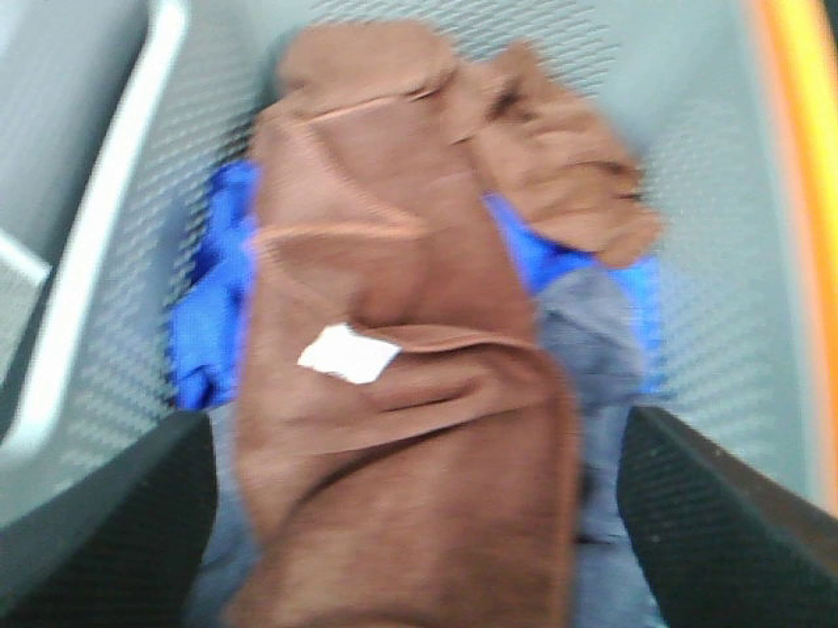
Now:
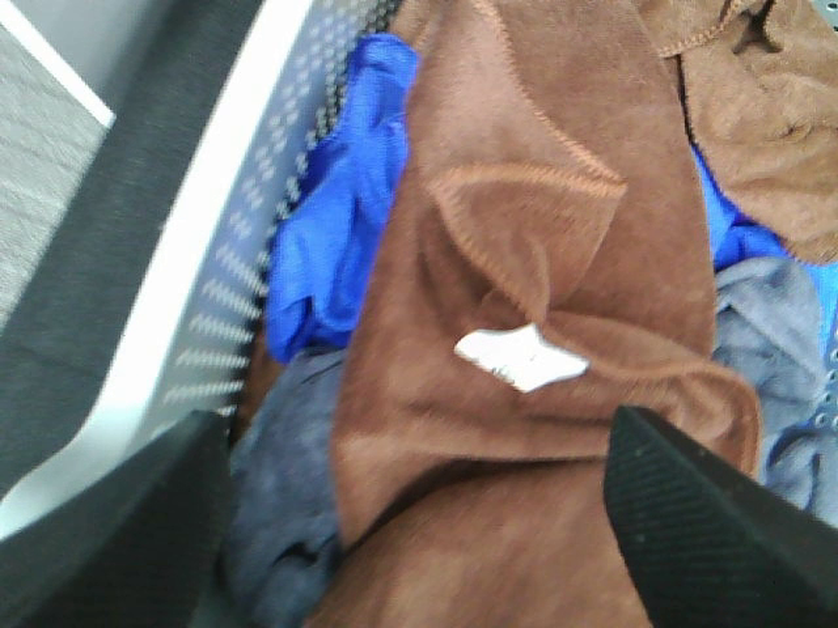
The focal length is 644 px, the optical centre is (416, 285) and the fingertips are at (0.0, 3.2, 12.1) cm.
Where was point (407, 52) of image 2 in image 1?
[258, 171]
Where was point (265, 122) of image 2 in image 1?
[122, 221]
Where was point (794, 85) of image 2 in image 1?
[558, 138]
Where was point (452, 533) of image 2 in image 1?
[335, 512]
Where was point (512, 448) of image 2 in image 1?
[374, 437]
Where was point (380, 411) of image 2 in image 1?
[266, 430]
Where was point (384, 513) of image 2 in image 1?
[289, 515]
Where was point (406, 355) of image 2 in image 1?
[281, 383]
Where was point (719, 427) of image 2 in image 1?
[535, 391]
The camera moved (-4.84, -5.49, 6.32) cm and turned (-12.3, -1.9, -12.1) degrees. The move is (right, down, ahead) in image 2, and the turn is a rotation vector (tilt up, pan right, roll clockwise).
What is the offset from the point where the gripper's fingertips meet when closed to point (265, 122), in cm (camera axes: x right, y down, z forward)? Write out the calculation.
In image 1: (122, 221)
Lens distortion: small
Corrected for the turn = (122, 221) rotated by (12.3, 1.9, 12.1) degrees = (167, 17)
Shift in y = 17 - 122 = -105 px
Pixels from centre = 17 - 285 = -268 px
Depth = (focal length · move down - pixels from centre · move ahead) / shift = (644 · (-5.49) - (-268) · 6.32) / (-105) = (-3535.56 - (-1693.76)) / (-105) = -1841.8 / (-105) = 17.5 cm
Right of the camera = (x - centre x) · depth / focal length = (265 - 416) · 17.5 / 644 = -4.1 cm
Down from the camera = (y - centre y) · depth / focal length = (122 - 285) · 17.5 / 644 = -4.4 cm
From the fingertips = (right, down, depth) - fingertips = (-4.1, -4.4, 17.5) - (0.0, 3.2, 12.1) = (-4.1, -7.6, 5.4) cm
Would closing now pinch that exact spot? no
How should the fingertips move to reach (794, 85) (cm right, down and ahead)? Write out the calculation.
In image 1: (558, 138)
Lens distortion: small
Corrected for the turn = (558, 138) rotated by (12.3, 1.9, 12.1) degrees = (637, 21)
Shift in x = 637 - 794 = -157 px
Pixels from centre = 637 - 416 = 221 px
Depth = (focal length · move right - pixels from centre · move ahead) / shift = (644 · (-4.84) - 221 · 6.32) / (-157) = (-3116.96 - 1396.72) / (-157) = -4513.68 / (-157) = 28.7 cm
Right of the camera ≈ 16.6 cm
Down from the camera ≈ -8.8 cm
From the fingertips = (right, down, depth) - fingertips = (16.6, -8.8, 28.7) - (0.0, 3.2, 12.1) = (16.6, -12.0, 16.6) cm
Would closing now pinch that exact spot? no
